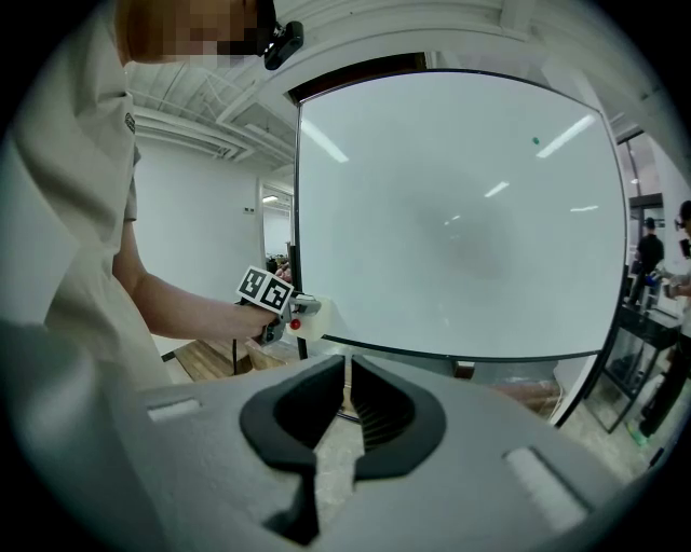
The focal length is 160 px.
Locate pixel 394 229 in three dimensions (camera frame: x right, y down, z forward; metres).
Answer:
(0.124, -0.118, 0.405)

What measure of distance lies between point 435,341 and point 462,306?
123 millimetres

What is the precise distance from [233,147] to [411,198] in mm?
2551

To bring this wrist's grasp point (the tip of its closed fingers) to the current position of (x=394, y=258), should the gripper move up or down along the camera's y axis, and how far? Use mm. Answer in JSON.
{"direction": "up", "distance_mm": 96}

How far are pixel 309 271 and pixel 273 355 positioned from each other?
1.07 meters

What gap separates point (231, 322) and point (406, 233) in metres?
0.44

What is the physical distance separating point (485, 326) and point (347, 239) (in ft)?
1.49

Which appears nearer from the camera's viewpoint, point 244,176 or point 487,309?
point 487,309

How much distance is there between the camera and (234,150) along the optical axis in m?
1.63

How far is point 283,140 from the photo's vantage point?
6.041 ft

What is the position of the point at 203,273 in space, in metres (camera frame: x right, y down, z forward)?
(-1.831, -0.016, 1.689)

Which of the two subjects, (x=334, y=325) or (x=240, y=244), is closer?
(x=334, y=325)

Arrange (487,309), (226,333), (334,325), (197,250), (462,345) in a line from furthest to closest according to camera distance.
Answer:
(197,250)
(334,325)
(462,345)
(487,309)
(226,333)

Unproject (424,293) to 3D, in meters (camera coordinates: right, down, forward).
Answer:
(0.204, 0.050, 0.402)

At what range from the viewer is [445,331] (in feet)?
1.29

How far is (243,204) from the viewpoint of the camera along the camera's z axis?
218.6cm

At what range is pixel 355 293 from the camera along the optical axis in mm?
480

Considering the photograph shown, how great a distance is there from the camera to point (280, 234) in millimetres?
3600

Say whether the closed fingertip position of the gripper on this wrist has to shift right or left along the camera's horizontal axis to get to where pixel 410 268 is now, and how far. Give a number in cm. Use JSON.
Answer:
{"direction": "right", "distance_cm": 17.3}

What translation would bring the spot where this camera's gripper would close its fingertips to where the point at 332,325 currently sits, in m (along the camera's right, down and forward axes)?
(-0.043, 0.117, 0.427)

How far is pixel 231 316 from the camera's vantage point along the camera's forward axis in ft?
0.88

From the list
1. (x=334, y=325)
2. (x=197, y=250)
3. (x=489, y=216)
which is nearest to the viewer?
(x=489, y=216)

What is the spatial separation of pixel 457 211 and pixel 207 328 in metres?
0.59

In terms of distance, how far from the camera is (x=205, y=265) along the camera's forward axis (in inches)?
67.44

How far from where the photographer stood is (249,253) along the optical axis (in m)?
2.37

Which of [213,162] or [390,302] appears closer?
[390,302]

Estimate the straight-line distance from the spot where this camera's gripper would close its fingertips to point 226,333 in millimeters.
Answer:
283
